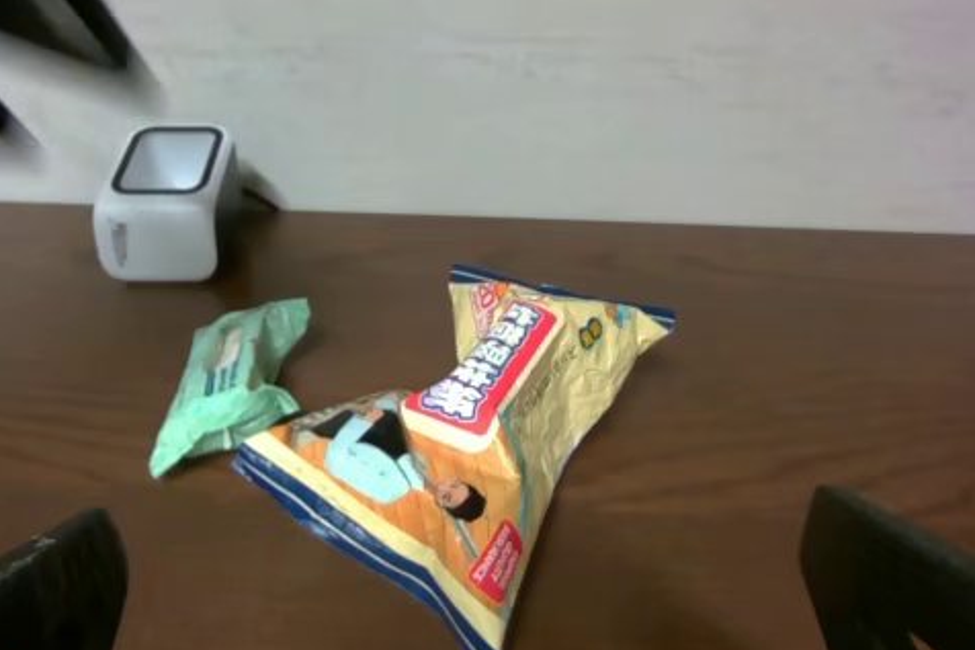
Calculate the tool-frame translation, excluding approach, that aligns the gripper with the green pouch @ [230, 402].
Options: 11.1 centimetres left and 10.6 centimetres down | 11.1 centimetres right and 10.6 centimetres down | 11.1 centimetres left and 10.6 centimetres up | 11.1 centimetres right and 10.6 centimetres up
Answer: 11.1 centimetres left and 10.6 centimetres down
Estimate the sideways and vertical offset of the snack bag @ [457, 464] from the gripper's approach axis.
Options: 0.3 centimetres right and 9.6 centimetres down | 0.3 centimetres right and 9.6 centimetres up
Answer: 0.3 centimetres right and 9.6 centimetres down
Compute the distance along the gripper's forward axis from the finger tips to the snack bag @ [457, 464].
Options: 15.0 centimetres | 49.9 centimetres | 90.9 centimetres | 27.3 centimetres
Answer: 15.0 centimetres
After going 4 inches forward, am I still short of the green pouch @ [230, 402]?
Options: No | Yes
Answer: Yes
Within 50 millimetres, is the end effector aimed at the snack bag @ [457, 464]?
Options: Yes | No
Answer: No
